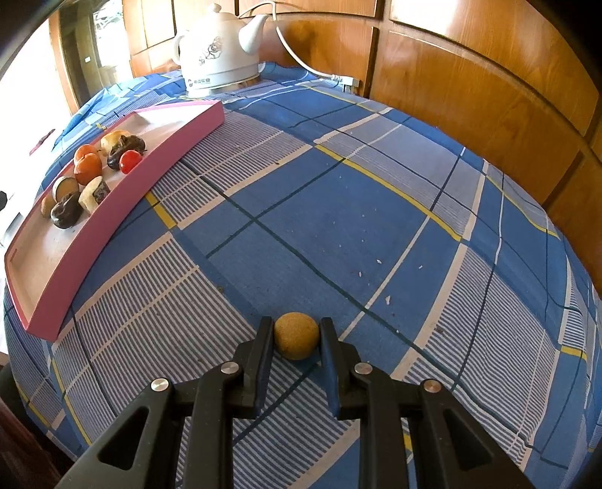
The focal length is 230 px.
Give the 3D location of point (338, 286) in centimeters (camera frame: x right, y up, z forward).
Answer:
(2.6, -1.5, 13.8)

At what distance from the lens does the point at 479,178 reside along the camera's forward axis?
21.2cm

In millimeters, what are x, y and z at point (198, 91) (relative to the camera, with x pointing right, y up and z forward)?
(-179, 314, 309)

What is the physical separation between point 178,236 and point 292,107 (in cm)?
23.9

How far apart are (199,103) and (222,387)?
0.974 feet

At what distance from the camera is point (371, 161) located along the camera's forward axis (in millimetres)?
207

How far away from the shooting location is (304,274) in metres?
0.14

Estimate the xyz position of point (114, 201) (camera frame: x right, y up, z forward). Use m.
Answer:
(-0.143, 0.048, 0.136)

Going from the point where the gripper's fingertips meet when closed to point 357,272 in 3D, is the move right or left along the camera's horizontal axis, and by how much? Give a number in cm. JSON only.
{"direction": "right", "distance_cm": 3.8}

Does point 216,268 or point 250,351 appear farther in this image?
point 216,268

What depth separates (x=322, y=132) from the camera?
0.23m

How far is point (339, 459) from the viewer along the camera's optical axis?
0.09 m

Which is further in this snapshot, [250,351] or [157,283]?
[157,283]

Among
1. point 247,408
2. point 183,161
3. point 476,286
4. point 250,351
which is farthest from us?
point 183,161

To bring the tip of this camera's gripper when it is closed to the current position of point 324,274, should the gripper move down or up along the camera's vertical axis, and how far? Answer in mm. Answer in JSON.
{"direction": "up", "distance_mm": 29}

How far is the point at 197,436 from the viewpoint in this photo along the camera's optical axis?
0.149 ft

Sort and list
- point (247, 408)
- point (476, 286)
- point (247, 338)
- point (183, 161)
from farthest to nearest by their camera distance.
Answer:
point (183, 161)
point (476, 286)
point (247, 338)
point (247, 408)

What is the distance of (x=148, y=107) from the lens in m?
0.31

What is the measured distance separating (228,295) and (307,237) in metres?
0.07

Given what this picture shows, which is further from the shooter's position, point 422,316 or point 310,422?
point 422,316

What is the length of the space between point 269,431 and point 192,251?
0.395 ft

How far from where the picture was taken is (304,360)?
0.373 ft

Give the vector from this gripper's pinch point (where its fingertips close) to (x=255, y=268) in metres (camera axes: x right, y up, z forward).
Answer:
(-0.027, 0.033, 0.012)

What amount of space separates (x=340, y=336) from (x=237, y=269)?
7.3cm

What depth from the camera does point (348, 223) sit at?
164 mm

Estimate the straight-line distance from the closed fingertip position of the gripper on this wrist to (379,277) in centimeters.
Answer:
6.0

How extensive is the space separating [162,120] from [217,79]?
133 mm
